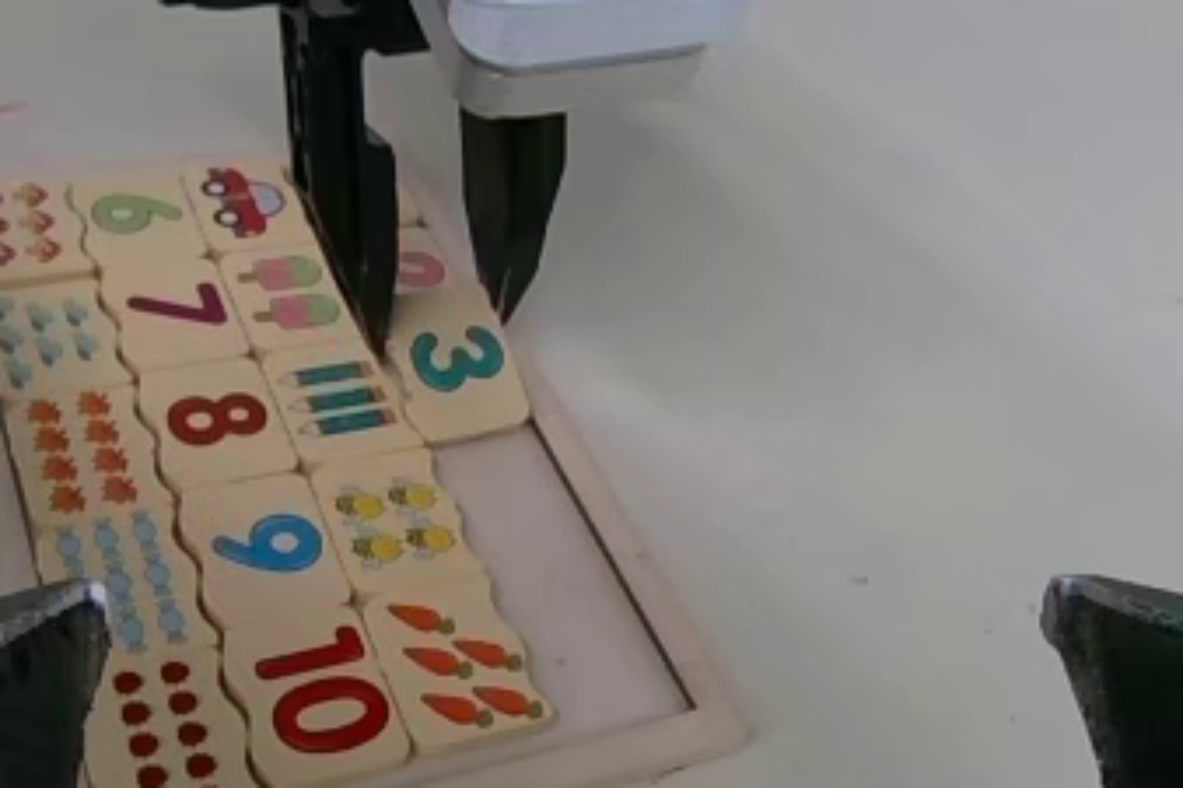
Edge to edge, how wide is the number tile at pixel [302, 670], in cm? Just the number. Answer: 2.5
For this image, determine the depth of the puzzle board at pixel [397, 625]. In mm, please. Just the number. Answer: 264
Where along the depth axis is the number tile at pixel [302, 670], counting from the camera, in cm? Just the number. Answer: 25.4
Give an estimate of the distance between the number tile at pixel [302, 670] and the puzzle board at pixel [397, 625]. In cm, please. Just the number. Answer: 2.2
